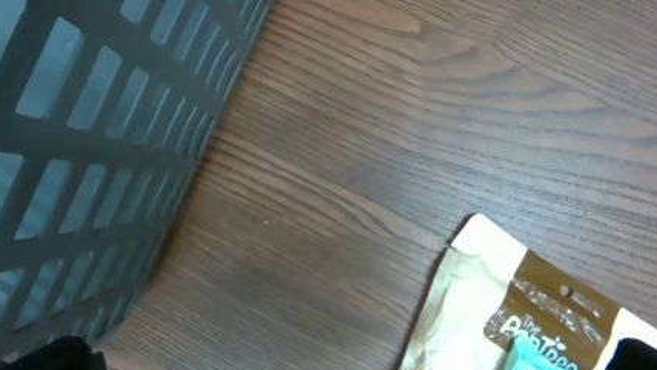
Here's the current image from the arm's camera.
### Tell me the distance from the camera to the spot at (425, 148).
330 mm.

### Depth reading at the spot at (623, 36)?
323 mm.

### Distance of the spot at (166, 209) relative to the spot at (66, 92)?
160 mm.

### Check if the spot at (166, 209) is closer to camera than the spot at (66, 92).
No.

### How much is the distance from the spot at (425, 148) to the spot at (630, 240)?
144 mm.

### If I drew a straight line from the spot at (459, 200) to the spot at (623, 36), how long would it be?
153 mm.

